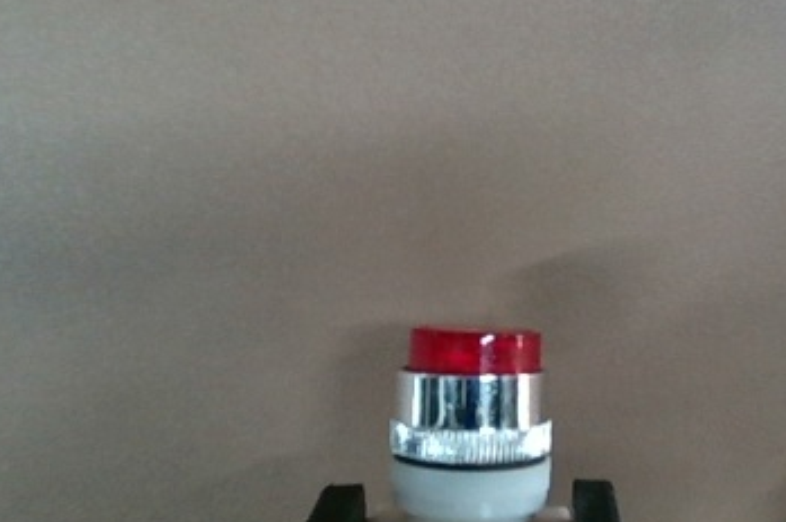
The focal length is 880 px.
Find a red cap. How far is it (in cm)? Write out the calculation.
Location: (442, 349)
Edges: (411, 349), (539, 353)
Size in pixels = √((539 − 411)² + (353 − 349)²) = 128 px
True size ≈ 2.3 cm
Distance from the camera = focal length × true size ÷ size in pixels = 880 × 2.3 ÷ 128 = 15.8 cm
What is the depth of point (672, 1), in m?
0.173
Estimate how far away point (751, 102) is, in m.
0.178
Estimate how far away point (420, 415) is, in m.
0.148
